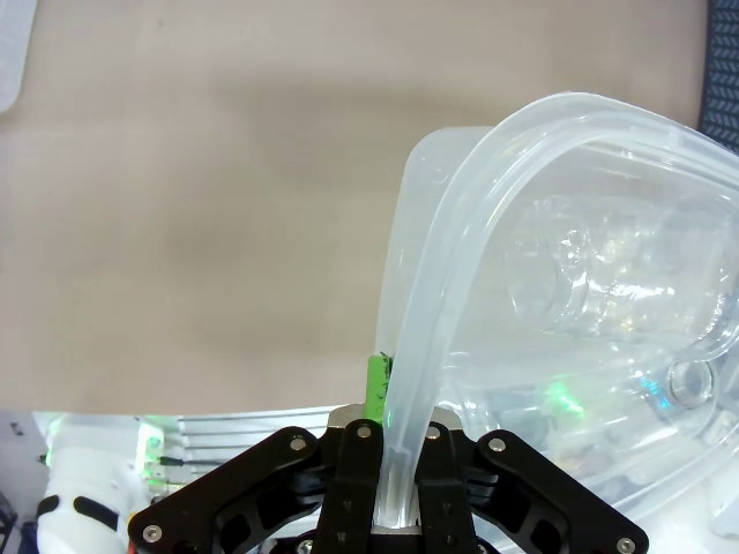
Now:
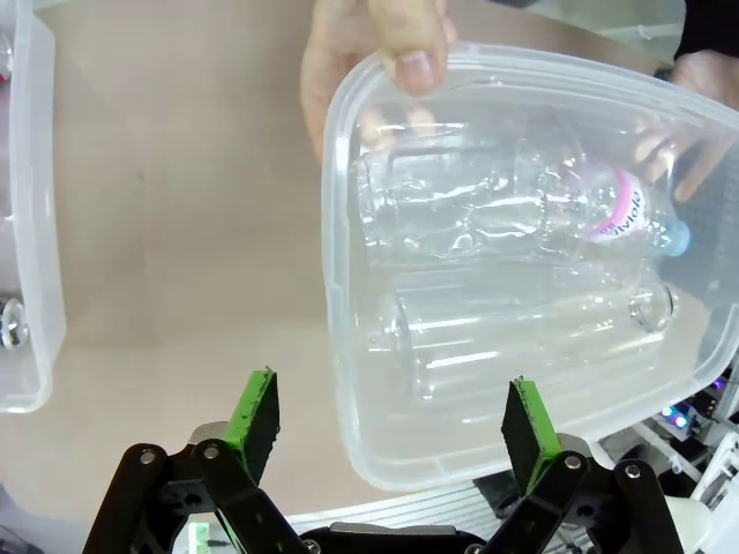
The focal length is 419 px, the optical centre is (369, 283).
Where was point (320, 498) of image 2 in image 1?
[313, 386]
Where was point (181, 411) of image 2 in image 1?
[142, 223]
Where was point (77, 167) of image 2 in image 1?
out of view
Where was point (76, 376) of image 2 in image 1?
[16, 169]
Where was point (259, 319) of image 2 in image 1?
[271, 89]
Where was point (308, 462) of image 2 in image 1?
[305, 325]
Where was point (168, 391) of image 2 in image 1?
[129, 191]
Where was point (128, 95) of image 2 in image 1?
out of view
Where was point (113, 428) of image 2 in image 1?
[49, 251]
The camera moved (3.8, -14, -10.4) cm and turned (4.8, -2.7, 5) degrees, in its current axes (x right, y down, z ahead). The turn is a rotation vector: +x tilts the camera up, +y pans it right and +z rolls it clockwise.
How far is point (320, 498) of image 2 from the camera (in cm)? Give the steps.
In image 1: (313, 386)
Lens distortion: too large to triangulate
Depth ≈ 48.4 cm
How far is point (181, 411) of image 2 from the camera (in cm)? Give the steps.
In image 1: (142, 223)
Lens distortion: too large to triangulate
Depth ≈ 39.4 cm
